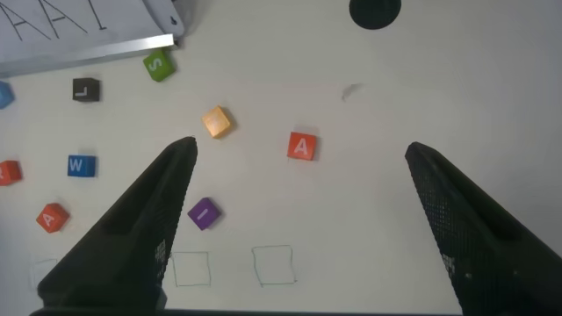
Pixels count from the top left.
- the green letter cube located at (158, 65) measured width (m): 0.03
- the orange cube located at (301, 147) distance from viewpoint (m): 0.34
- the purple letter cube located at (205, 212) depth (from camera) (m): 0.35
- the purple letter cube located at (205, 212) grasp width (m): 0.03
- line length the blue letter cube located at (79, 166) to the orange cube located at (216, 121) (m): 0.20
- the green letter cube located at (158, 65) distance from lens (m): 0.37
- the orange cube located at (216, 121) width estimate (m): 0.03
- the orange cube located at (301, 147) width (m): 0.03
